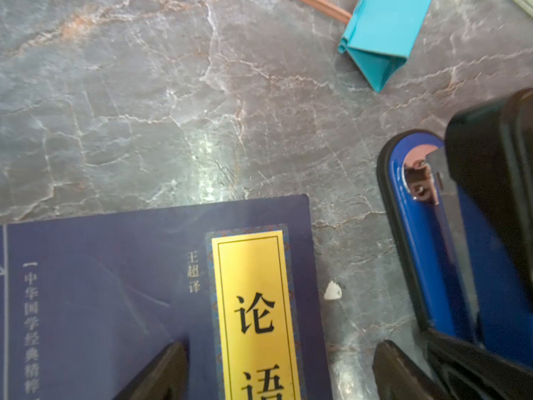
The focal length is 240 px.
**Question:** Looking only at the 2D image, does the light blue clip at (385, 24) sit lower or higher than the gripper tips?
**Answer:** higher

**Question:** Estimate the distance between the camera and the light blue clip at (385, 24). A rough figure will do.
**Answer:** 113 mm

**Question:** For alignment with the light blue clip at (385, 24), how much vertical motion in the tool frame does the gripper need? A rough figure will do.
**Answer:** up 111 mm

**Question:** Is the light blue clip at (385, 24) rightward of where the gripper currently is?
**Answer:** yep

